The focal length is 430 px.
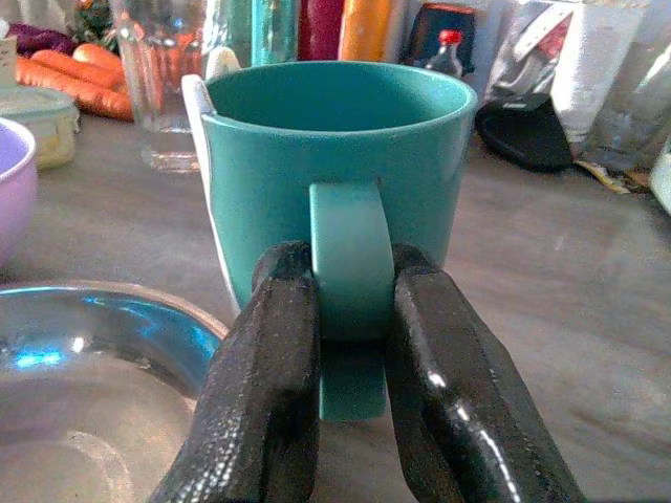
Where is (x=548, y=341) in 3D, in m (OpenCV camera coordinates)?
(0.108, 0.048, 0.212)

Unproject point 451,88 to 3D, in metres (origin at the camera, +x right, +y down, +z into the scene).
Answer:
(0.037, -0.050, 0.135)

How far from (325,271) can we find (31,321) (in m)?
0.142

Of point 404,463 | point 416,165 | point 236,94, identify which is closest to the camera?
point 404,463

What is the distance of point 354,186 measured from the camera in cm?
8.8

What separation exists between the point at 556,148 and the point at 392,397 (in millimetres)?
421

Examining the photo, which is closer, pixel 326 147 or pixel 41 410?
pixel 326 147

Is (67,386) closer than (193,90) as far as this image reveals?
No

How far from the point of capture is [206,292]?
212 mm

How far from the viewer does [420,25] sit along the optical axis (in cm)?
48.0

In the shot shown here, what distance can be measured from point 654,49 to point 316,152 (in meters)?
0.476

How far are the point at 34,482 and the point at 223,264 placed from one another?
88mm

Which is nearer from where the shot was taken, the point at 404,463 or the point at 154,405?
the point at 404,463

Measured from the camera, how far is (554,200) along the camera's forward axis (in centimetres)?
36.5

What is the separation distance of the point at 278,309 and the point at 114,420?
11.9cm

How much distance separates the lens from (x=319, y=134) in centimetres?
8.6

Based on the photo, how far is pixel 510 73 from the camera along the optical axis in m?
0.471

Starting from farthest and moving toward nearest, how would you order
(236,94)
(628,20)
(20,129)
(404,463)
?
1. (628,20)
2. (20,129)
3. (236,94)
4. (404,463)

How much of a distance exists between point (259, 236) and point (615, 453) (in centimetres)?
16.0

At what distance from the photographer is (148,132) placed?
12.42 inches

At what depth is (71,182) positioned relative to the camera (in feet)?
0.993

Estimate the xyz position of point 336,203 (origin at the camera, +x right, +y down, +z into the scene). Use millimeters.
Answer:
(0, -8, 84)

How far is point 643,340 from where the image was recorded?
218 mm
